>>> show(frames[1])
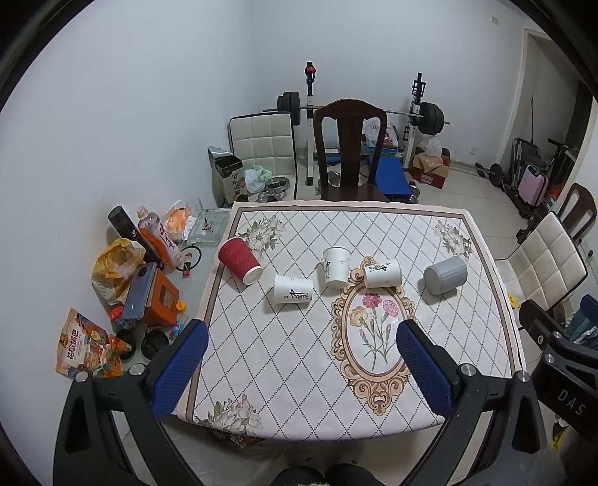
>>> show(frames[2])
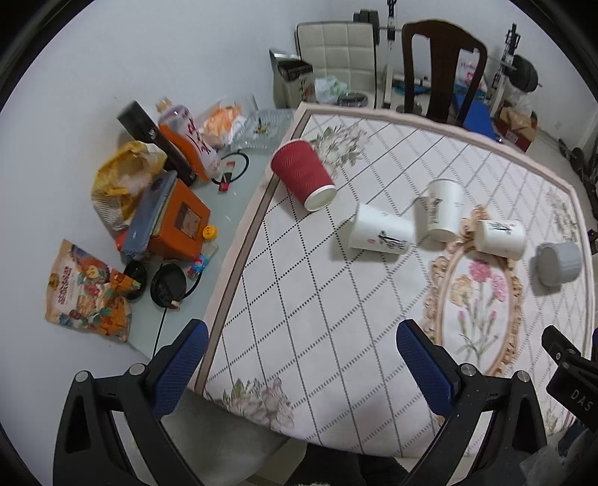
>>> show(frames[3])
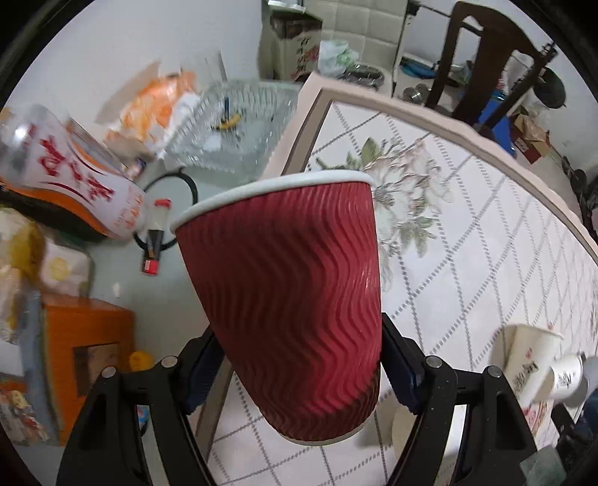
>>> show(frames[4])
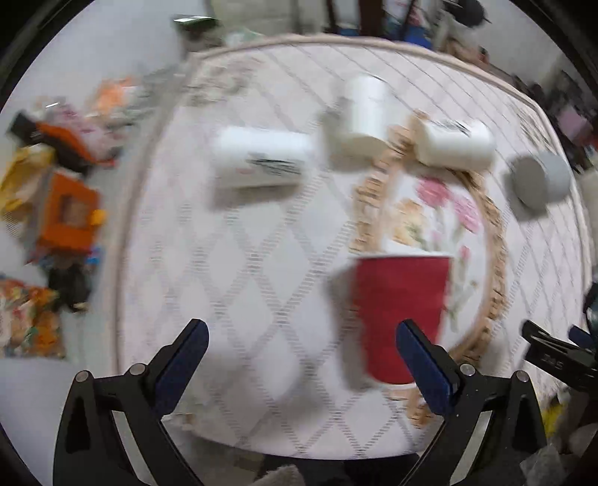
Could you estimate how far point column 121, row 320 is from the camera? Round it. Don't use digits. twenty-six centimetres
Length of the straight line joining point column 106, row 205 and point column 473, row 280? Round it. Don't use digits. fifty-eight centimetres
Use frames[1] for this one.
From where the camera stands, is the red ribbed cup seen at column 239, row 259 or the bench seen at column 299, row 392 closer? the bench
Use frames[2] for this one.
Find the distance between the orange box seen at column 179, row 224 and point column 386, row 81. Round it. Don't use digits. two hundred twelve centimetres
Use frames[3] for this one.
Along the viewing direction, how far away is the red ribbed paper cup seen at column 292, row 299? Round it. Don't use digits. seven centimetres
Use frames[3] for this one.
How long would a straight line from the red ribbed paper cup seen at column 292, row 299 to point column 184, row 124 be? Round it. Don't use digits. thirty centimetres
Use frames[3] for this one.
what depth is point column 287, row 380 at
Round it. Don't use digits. seven centimetres
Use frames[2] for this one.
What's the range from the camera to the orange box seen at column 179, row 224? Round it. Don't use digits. thirty-seven centimetres
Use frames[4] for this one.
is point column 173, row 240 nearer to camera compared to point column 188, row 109 yes
